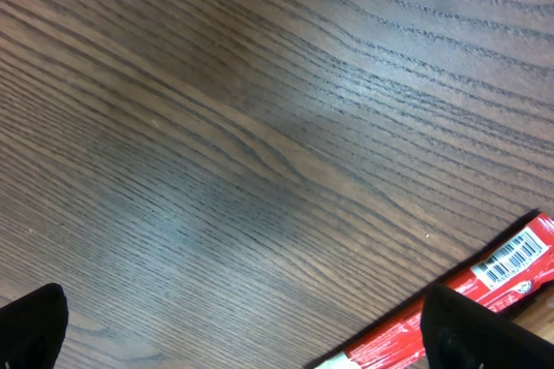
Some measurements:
The approach depth from the fingertips to the red stick packet is about 5.9 centimeters.
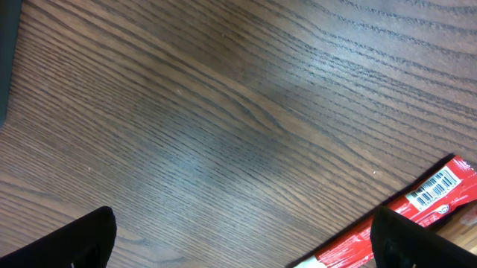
The approach depth from the fingertips to the white printed label at 441,183 is about 6.2 centimeters.
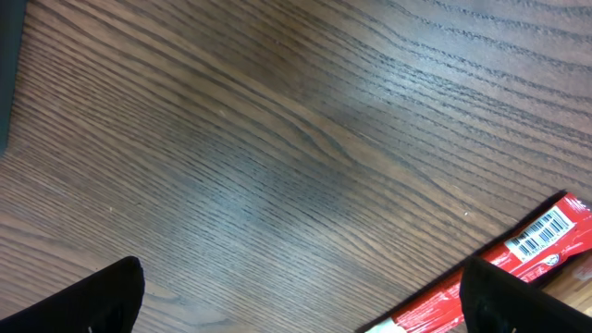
The approach depth from the fingertips to the white printed label at 539,236 is about 6.1 centimeters.
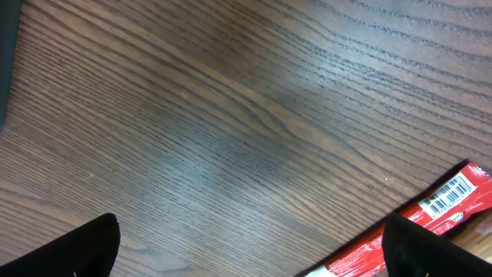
The approach depth from the fingertips to the small barcode is about 6.1 centimeters.
